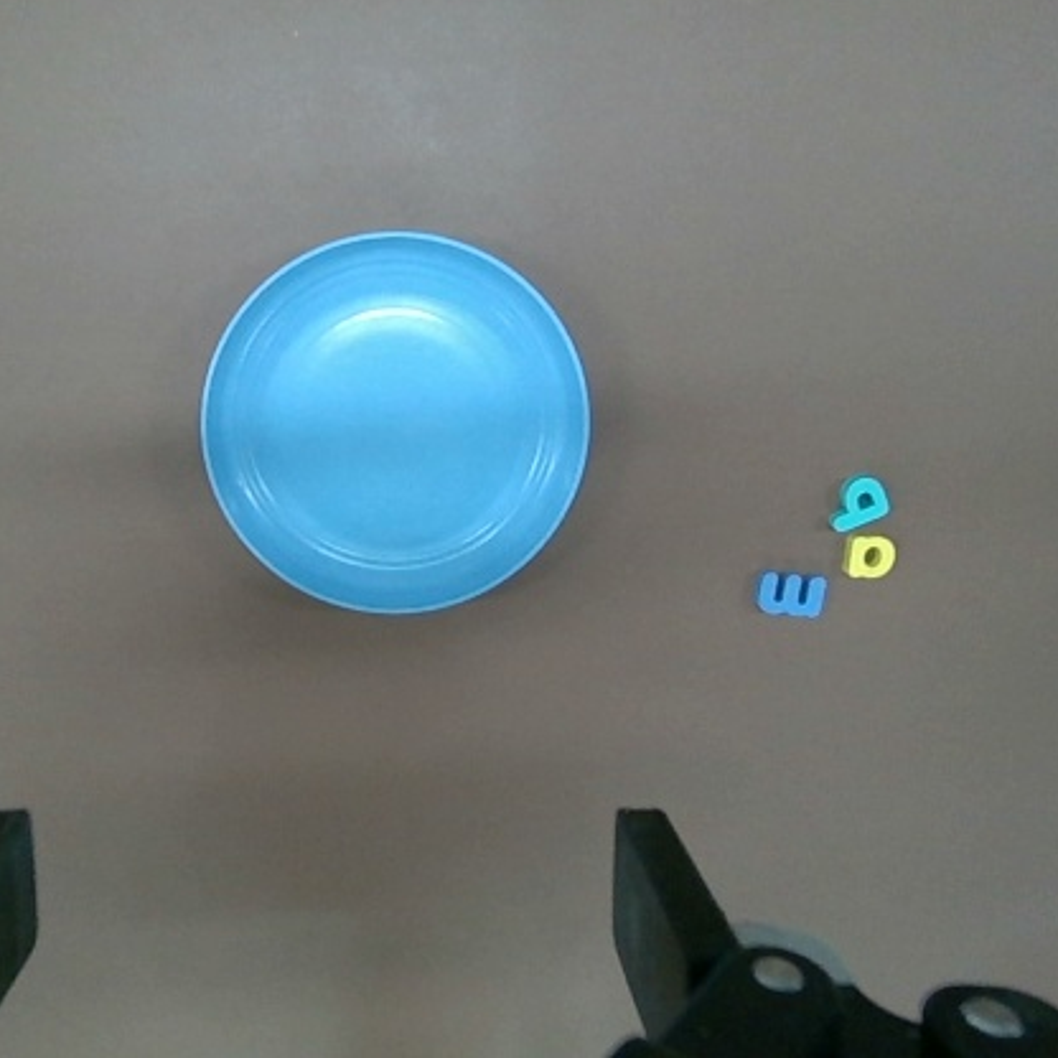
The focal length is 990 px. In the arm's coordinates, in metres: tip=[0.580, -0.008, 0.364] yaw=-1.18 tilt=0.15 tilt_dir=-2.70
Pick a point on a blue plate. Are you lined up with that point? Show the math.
Blue plate: pixel (395, 408)
Where the gripper would land: (363, 413)
Gap right in the image ~ 0.016 m
Gap up in the image ~ 0.002 m
Image right, in the arm's axes = (cos(yaw), sin(yaw)) = (cos(-1.18), sin(-1.18)) = (0.381, -0.925)
Image up, in the arm's axes = (-sin(yaw), cos(yaw)) = (0.925, 0.381)
Move = gap right * image right + gap up * image up = 0.016 * (0.381, -0.925) + 0.002 * (0.925, 0.381) = (0.008, -0.014) m
Goal = tip + move = (0.580, -0.008) + (0.008, -0.014) = (0.588, -0.022) m
Distance to move = sqrt(0.008**2 + (-0.014)**2) = 0.016 m
Lined up (within 0.02 m)? 0.016 < 0.02, so yes
